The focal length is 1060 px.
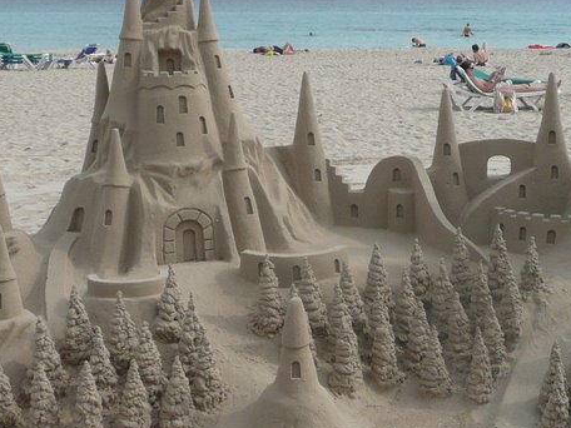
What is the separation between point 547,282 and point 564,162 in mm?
2194

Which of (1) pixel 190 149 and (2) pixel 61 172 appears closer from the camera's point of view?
(1) pixel 190 149

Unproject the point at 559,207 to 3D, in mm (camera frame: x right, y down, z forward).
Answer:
(3235, -78, 12291)

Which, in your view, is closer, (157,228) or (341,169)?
(157,228)

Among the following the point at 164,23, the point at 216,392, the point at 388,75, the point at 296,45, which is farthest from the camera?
the point at 296,45

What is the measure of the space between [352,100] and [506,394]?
2140cm

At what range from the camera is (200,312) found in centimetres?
1064

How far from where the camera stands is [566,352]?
9.99 metres

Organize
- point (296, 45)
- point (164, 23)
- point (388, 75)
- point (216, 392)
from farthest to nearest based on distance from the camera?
point (296, 45)
point (388, 75)
point (164, 23)
point (216, 392)

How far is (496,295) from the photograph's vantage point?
10.7m

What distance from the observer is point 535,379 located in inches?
389

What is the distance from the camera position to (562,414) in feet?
29.7

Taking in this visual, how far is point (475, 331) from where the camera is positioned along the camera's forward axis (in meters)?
10.5

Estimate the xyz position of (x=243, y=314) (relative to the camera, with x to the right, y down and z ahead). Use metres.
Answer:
(-0.41, 1.01, 10.77)

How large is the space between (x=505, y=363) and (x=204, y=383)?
113 inches

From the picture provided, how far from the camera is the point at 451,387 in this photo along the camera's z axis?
10.0 m

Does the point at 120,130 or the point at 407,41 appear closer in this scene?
the point at 120,130

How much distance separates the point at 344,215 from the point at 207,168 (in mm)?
2057

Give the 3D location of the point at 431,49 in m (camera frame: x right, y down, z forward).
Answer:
(7.50, -8.50, 53.99)

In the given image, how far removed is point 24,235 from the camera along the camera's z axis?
11.3m

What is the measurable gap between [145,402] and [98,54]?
1579 inches

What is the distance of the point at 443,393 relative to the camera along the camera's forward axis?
393 inches

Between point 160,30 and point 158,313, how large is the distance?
126 inches
